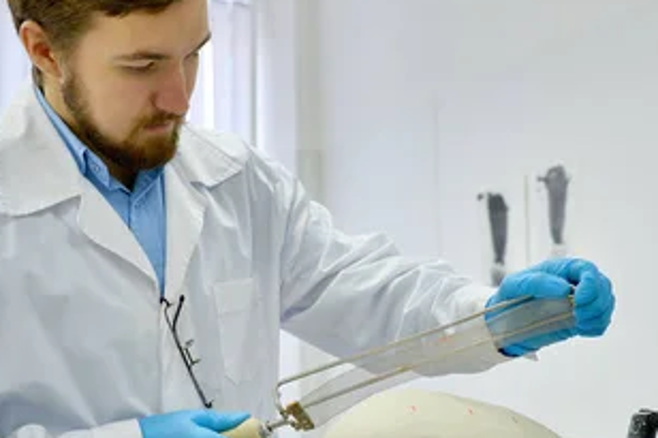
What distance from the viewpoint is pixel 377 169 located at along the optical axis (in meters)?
3.61

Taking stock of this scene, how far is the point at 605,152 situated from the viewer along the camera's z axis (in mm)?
2587

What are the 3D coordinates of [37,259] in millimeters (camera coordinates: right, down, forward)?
(-332, 47, 1323)

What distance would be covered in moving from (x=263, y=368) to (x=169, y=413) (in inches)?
7.9

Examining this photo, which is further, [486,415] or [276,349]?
[276,349]

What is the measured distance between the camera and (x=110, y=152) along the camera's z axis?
1414 millimetres

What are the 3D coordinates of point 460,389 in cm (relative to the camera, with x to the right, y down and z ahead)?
(36, 46, 307)

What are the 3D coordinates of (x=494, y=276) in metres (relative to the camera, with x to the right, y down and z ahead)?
(0.43, 0.15, 2.95)

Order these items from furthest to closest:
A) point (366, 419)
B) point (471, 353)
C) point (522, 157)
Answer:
1. point (522, 157)
2. point (471, 353)
3. point (366, 419)

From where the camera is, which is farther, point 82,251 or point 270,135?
point 270,135

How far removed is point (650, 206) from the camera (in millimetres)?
2432

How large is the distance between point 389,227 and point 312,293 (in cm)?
195

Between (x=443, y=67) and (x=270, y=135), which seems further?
(x=270, y=135)

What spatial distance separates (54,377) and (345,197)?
8.42 ft

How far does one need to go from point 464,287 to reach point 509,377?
1.49 m

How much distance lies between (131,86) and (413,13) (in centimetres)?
219

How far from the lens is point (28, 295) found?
1.31 m

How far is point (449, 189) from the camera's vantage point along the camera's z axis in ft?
10.5

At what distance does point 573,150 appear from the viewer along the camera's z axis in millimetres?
2695

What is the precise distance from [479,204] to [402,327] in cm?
158

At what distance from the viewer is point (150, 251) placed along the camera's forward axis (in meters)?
1.40

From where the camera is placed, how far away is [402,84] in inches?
137

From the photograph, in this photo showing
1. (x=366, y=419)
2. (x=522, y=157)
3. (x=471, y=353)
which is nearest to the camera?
(x=366, y=419)
